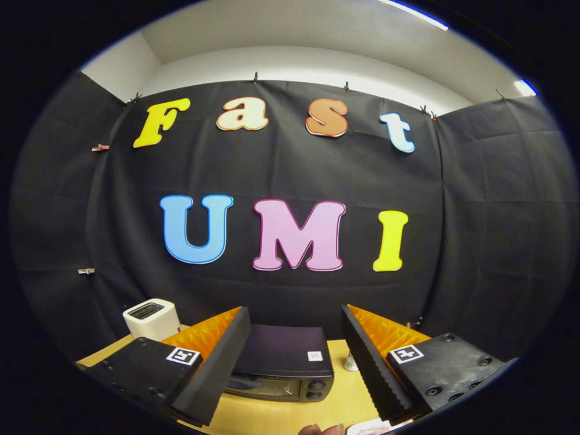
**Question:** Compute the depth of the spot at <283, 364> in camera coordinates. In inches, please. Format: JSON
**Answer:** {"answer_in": 12.2}

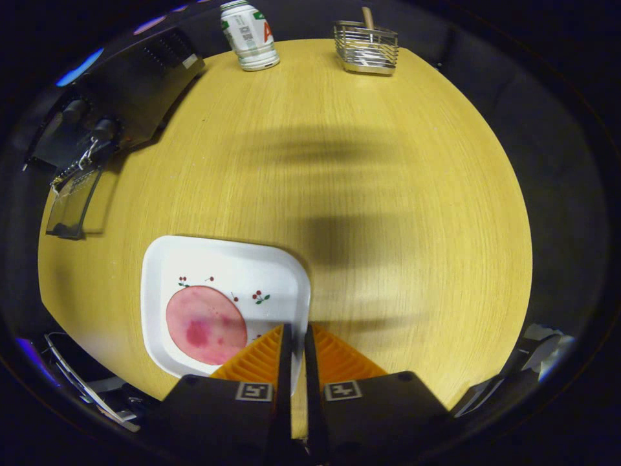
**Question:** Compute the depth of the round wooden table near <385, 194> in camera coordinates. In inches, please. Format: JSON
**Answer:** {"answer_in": 6.4}

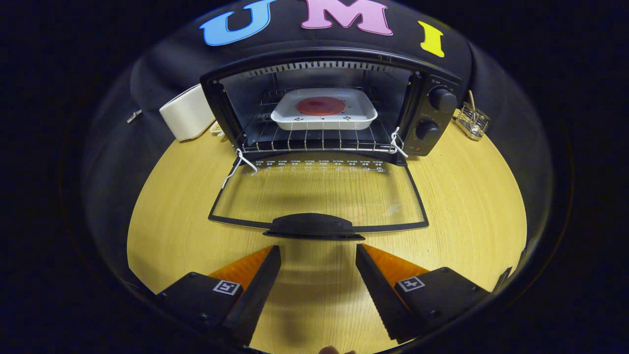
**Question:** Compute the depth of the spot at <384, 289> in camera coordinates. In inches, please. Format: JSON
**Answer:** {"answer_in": 2.8}

